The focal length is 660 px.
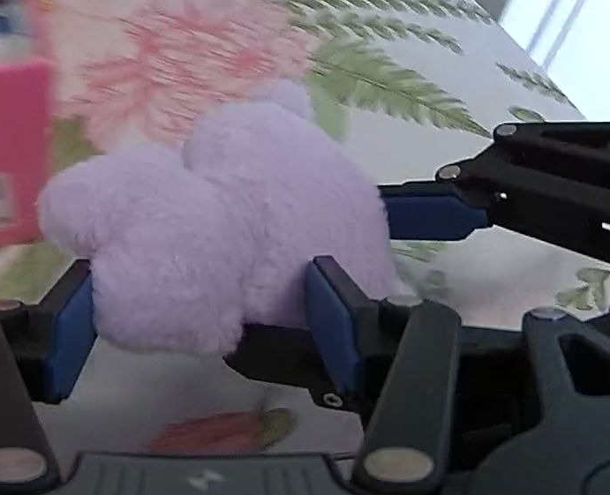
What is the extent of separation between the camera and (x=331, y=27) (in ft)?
1.477

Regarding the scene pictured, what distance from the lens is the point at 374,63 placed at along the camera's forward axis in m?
0.439

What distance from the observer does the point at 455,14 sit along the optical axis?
1.694ft

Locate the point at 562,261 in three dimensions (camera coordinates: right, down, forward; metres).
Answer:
(0.154, 0.013, 0.373)

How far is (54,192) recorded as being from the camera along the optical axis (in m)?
0.153

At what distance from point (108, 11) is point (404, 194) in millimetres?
282

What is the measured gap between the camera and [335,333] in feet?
0.426

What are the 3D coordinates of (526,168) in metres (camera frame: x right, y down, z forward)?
(0.071, -0.022, 0.200)

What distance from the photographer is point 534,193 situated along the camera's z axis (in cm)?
19.1

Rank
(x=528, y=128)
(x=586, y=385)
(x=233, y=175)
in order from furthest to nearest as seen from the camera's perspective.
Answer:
1. (x=528, y=128)
2. (x=233, y=175)
3. (x=586, y=385)

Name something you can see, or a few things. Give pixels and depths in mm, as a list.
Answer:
- lilac plush toy (219, 229): 152 mm
- flowered bedspread (238, 17): 432 mm

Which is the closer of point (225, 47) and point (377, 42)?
point (225, 47)

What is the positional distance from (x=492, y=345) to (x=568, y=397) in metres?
0.026

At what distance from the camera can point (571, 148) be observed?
19.9 cm

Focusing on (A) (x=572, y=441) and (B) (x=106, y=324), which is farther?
(B) (x=106, y=324)

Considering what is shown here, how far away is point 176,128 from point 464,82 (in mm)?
220

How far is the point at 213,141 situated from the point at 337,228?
0.134 feet

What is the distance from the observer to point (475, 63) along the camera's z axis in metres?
0.479
